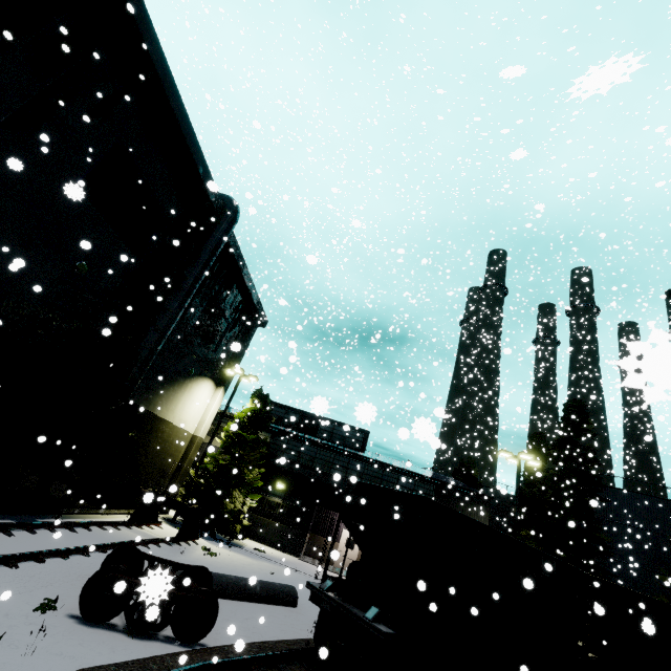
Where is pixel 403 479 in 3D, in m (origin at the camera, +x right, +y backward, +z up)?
(1.47, -7.30, -3.14)

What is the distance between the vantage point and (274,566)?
58.9ft

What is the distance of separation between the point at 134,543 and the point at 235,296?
1600 cm

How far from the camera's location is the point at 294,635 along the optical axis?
991 centimetres

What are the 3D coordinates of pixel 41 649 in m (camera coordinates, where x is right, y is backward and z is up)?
(-4.99, -5.69, -5.33)

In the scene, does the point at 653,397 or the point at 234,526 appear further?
the point at 234,526

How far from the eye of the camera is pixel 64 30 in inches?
301

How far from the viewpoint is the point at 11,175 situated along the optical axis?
9.62m

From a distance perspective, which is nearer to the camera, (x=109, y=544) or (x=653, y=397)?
(x=653, y=397)

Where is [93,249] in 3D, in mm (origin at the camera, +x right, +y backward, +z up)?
(-9145, -12695, 3273)

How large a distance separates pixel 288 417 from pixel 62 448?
1869cm

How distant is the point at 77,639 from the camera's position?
20.7 feet

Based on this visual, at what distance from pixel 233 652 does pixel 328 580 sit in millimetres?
2669

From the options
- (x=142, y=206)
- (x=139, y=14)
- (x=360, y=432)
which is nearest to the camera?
(x=139, y=14)

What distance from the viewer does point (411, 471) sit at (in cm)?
2533

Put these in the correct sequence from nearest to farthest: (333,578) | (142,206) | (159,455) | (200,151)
(333,578) → (142,206) → (200,151) → (159,455)

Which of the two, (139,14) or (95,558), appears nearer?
(95,558)

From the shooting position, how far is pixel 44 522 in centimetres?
1097

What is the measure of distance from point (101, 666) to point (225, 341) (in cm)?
2019

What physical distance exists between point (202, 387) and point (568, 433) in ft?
107

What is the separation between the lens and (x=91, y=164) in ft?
38.7

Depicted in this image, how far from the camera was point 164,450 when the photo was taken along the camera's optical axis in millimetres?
20703

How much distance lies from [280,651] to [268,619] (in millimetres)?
3375
